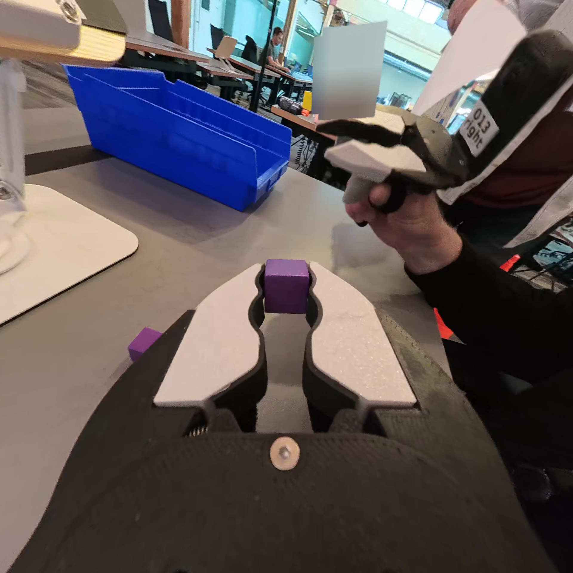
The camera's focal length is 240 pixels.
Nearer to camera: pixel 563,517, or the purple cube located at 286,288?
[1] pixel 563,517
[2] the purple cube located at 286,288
[2]
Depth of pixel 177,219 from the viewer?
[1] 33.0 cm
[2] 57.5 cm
[1]
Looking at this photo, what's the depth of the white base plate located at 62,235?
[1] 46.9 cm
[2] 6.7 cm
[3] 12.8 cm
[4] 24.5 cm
[4]
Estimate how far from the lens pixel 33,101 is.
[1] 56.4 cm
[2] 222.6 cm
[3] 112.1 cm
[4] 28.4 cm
[2]
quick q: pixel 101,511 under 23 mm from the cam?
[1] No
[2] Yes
[1]
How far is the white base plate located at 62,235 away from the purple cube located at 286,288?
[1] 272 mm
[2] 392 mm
[1]
